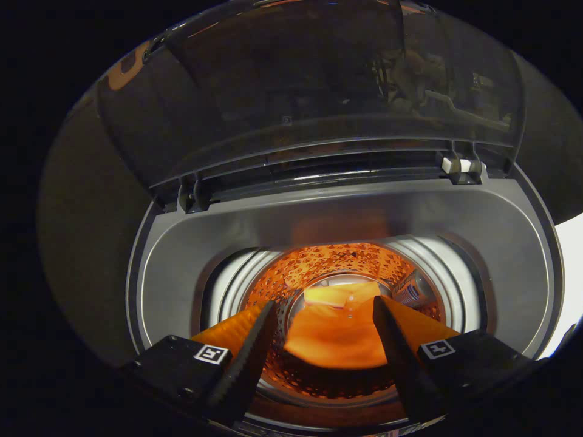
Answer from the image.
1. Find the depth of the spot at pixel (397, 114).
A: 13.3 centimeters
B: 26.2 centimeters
A: 13.3 centimeters
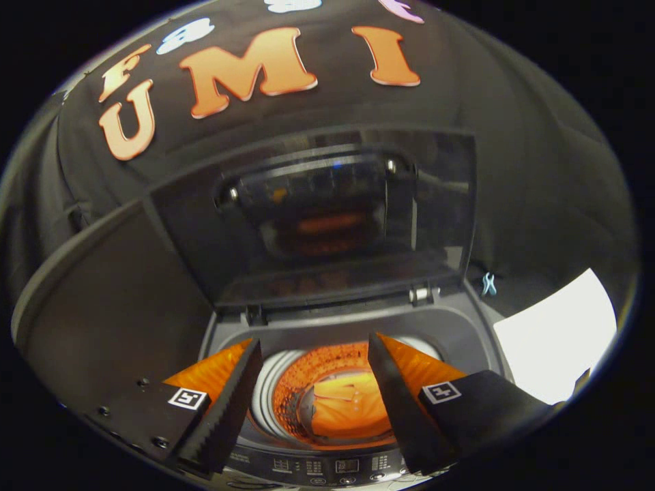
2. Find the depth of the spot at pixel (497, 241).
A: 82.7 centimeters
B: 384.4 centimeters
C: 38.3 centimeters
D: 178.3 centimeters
A: 82.7 centimeters
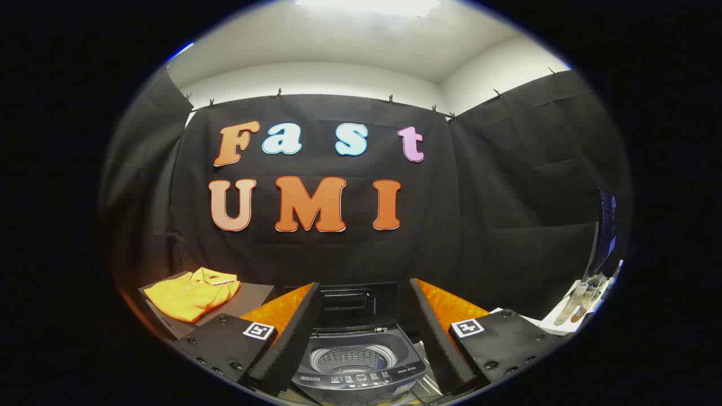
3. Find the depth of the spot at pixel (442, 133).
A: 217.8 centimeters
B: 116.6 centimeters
B: 116.6 centimeters
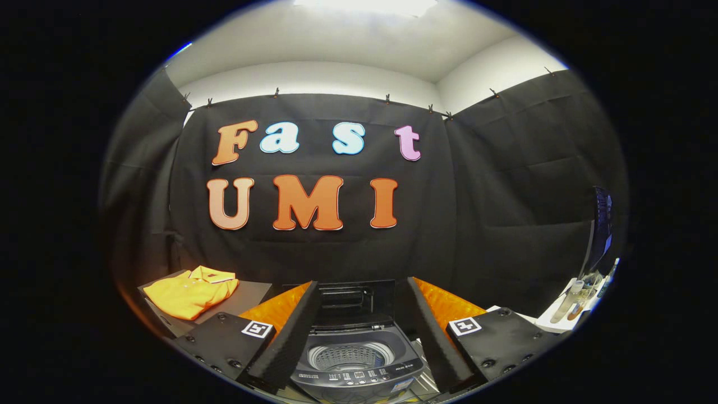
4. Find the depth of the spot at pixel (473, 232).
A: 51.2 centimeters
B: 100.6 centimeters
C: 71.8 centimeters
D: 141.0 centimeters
B: 100.6 centimeters
